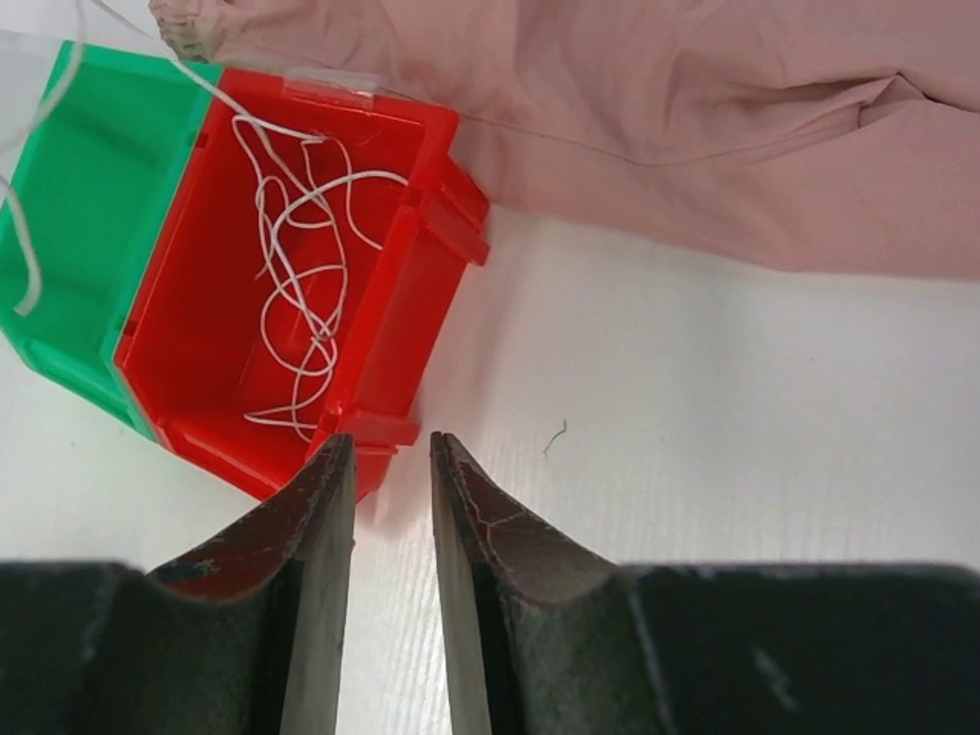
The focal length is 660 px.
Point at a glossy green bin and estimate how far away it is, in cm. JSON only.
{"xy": [104, 156], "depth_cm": 37.9}
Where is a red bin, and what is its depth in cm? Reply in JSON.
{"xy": [202, 374], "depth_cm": 32.8}
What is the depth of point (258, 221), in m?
0.323
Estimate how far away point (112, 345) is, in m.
0.297
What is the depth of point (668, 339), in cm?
26.9
